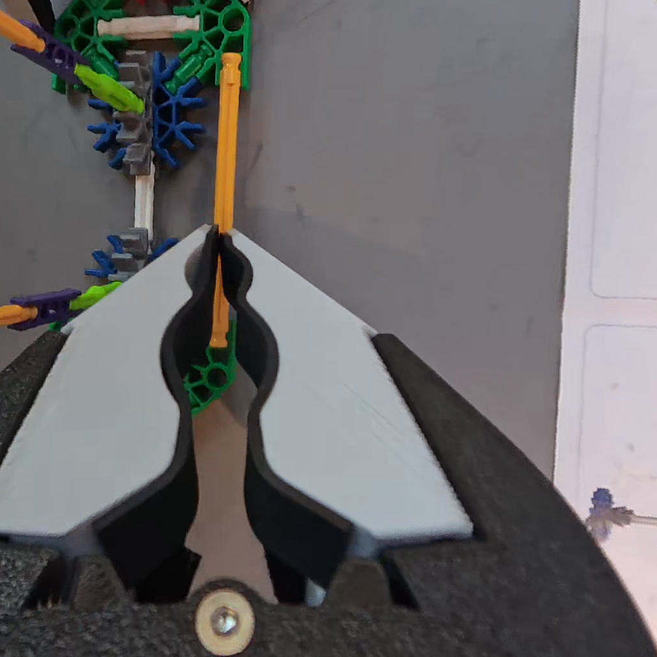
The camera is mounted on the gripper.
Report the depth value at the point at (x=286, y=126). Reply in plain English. Looking through the camera, the point at (x=286, y=126) is about 15.5 cm away.
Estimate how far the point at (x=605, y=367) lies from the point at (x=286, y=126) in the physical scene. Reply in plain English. The 3D distance between the point at (x=286, y=126) and the point at (x=605, y=367) comes to 11.4 cm.
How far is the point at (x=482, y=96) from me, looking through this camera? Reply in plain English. The estimated depth of the point at (x=482, y=96) from the camera is 15.4 cm.
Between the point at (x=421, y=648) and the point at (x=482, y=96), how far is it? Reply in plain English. The actual distance between the point at (x=482, y=96) and the point at (x=421, y=648) is close to 14.2 cm.
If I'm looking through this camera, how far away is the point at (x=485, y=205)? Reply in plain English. From the viewpoint of this photo, the point at (x=485, y=205) is 15.9 cm away.
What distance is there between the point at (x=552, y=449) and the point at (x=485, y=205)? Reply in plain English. The point at (x=552, y=449) and the point at (x=485, y=205) sit about 7.3 cm from each other.
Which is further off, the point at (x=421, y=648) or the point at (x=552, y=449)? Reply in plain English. Between the point at (x=421, y=648) and the point at (x=552, y=449), the one lying at greater depth is the point at (x=552, y=449).
